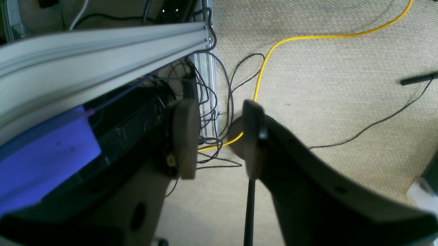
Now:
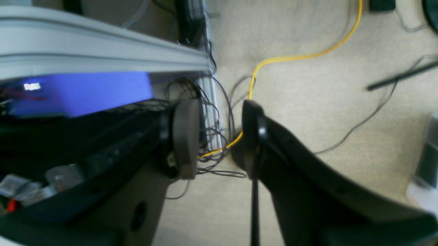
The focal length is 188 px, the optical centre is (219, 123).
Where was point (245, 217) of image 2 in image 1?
[238, 196]
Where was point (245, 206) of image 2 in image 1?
[239, 188]
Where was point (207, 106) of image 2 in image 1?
[202, 86]
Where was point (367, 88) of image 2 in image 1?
[400, 81]
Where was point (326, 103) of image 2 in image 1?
[347, 95]
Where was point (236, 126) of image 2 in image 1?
[236, 111]
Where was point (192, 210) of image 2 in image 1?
[185, 186]
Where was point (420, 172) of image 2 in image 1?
[426, 174]
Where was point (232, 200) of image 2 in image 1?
[226, 182]
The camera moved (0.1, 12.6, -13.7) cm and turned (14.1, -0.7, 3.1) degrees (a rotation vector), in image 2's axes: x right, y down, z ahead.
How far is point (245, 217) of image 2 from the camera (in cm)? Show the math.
In image 1: (238, 196)
Lens distortion: small
Without the rotation = (238, 196) rotated by (-14.1, 0.7, -3.1) degrees = (249, 255)
Parallax in y = 255 - 217 = 38 px
Pixels from centre = 255 - 123 = 132 px
Depth = (focal length × move down - pixels from centre × move ahead) / parallax = (188 × 12.6 - 132 × (-13.7)) / 38 = (2368.8 - (-1808.4)) / 38 = 4177.2 / 38 = 109.9 cm
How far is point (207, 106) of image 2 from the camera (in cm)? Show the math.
In image 1: (202, 86)
Lens distortion: small
Without the rotation = (202, 86) rotated by (-14.1, 0.7, -3.1) degrees = (204, 134)
Parallax in y = 134 - 106 = 28 px
Pixels from centre = 134 - 123 = 11 px
Depth = (focal length × move down - pixels from centre × move ahead) / parallax = (188 × 12.6 - 11 × (-13.7)) / 28 = (2368.8 - (-150.7)) / 28 = 2519.5 / 28 = 90.0 cm
